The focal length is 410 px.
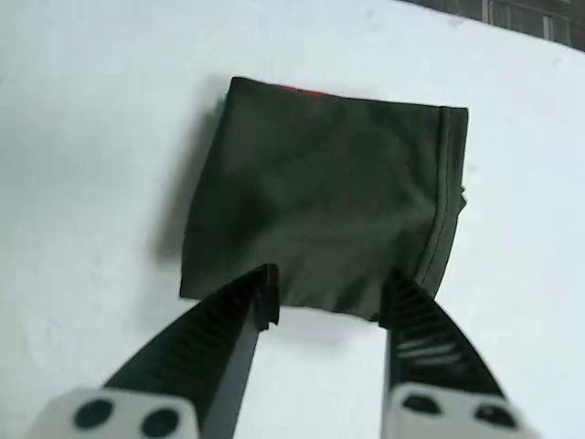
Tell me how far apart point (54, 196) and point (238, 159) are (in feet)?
0.425

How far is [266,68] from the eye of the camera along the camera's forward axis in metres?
0.327

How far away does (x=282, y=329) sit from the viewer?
0.300m

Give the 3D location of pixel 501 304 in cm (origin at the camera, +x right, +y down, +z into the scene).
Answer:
(16.6, 7.0, 34.5)

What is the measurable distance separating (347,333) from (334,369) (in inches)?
1.08

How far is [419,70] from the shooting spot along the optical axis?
35.9 cm

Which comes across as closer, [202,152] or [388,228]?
[388,228]

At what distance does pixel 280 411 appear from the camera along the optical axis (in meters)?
0.292

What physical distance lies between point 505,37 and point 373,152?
22.6cm

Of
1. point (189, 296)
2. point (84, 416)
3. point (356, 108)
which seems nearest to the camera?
point (84, 416)

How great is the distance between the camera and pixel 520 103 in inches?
14.93

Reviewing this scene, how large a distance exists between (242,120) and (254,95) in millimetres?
21

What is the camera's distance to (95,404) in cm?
7.3

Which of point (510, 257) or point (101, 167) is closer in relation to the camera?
point (101, 167)

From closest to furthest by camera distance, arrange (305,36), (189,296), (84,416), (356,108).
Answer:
(84,416)
(189,296)
(356,108)
(305,36)

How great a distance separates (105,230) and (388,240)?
7.45 inches

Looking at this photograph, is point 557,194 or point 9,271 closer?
point 9,271

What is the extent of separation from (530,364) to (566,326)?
50 millimetres

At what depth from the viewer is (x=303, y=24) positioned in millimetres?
339

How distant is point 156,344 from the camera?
0.310 ft

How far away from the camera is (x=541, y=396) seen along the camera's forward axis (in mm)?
342

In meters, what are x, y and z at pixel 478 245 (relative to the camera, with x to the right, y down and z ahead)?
(0.149, 0.022, 0.348)

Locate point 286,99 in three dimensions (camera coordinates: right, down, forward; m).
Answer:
(-0.010, -0.082, 0.280)
